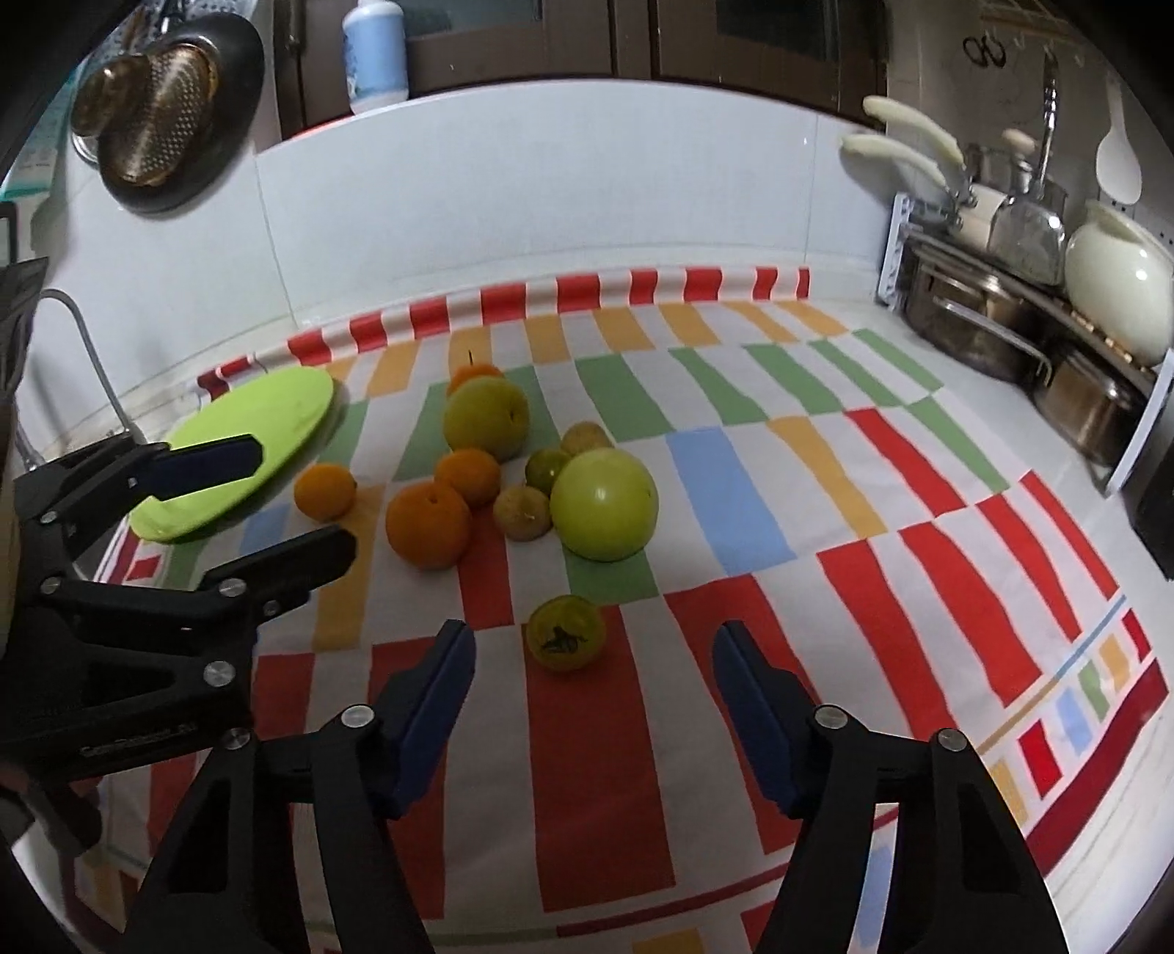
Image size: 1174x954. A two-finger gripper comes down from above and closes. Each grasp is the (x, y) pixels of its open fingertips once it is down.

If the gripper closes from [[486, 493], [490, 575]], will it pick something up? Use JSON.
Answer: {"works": false, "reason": "slips"}

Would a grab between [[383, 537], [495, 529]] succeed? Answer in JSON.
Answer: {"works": true}

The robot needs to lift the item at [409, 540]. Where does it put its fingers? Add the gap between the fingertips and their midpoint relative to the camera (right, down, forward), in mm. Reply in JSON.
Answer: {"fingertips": [[362, 547], [519, 527]], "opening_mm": 81, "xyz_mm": [-75, 16, 206]}

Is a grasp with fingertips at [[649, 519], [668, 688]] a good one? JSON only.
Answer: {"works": false, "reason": "finger_hits_object"}

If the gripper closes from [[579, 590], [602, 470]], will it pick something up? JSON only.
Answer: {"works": true}

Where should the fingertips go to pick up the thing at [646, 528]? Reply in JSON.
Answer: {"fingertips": [[535, 569], [664, 485]]}

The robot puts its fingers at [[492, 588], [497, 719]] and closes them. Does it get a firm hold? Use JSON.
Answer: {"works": false, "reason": "misses"}

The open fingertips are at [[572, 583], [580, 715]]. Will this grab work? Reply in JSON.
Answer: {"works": true}

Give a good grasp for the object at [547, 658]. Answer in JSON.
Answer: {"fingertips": [[495, 637], [646, 653]]}

